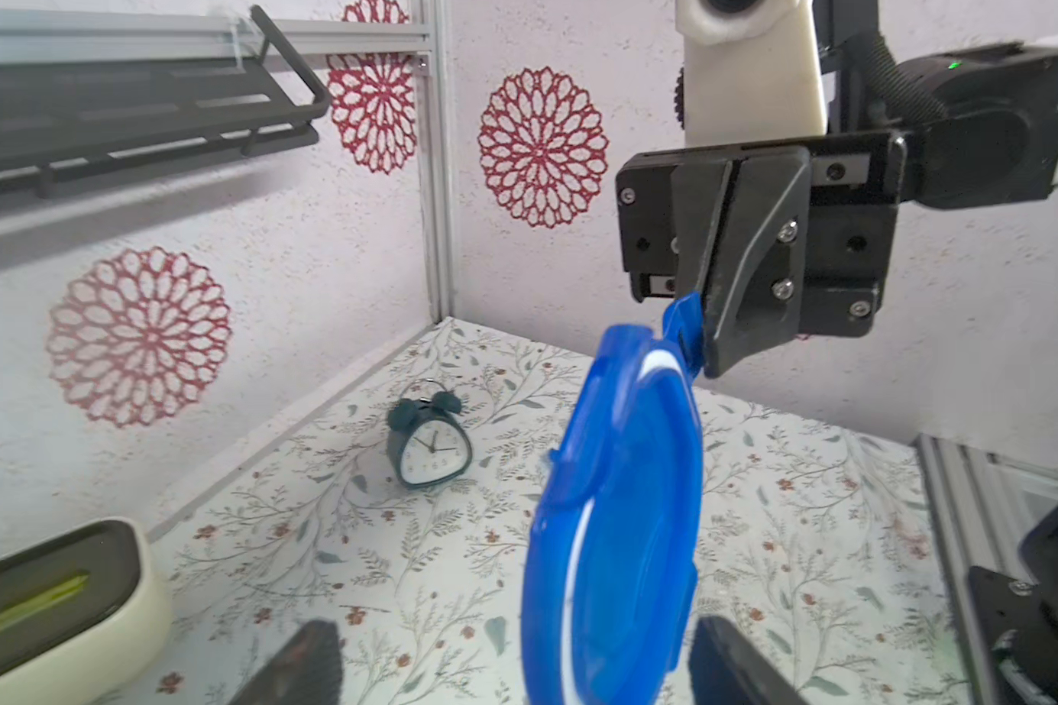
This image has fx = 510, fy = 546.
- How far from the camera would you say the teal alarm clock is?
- 0.552 meters.
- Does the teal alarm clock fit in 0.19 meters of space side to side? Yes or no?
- Yes.
